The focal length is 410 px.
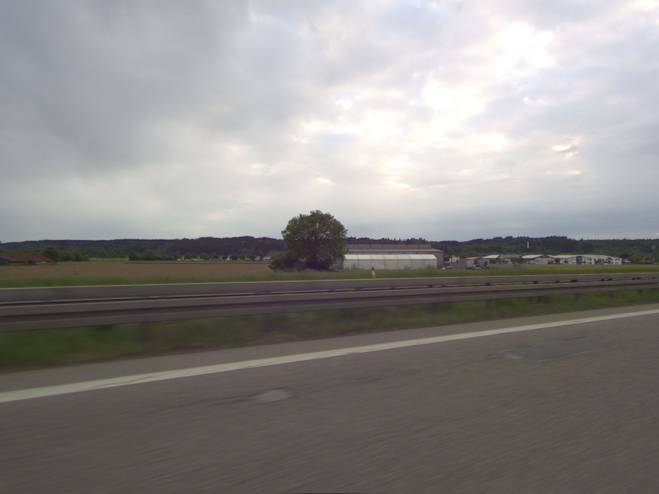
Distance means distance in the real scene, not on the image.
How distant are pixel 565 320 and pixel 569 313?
55.1 inches

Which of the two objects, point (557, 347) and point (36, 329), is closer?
point (36, 329)

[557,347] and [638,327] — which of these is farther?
[638,327]

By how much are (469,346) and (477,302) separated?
199 inches

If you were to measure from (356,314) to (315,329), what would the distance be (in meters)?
1.30

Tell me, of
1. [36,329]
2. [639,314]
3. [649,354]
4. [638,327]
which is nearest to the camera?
[36,329]

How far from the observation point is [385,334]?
718 cm

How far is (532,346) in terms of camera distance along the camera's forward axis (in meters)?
6.56

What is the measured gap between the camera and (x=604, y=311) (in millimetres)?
10733

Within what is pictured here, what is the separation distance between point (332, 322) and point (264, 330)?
148cm

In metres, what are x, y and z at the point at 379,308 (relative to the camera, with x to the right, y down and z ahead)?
(1.15, 1.36, 9.33)

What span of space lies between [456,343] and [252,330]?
3.43 meters

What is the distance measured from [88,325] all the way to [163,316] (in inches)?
37.8

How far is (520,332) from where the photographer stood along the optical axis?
7.70m

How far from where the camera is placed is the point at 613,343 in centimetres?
688

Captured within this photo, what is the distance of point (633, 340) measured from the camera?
23.7 ft

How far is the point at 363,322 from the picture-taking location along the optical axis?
7980mm

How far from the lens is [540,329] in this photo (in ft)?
26.4

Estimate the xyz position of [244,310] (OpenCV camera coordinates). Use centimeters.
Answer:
(-140, 100, 665)

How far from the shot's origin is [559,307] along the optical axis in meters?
10.8

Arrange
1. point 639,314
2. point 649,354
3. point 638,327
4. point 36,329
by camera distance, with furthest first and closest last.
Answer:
point 639,314 > point 638,327 > point 649,354 > point 36,329

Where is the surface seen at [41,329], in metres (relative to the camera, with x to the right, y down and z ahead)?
(-3.74, 1.03, 5.26)

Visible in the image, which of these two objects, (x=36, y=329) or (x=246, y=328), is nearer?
(x=36, y=329)
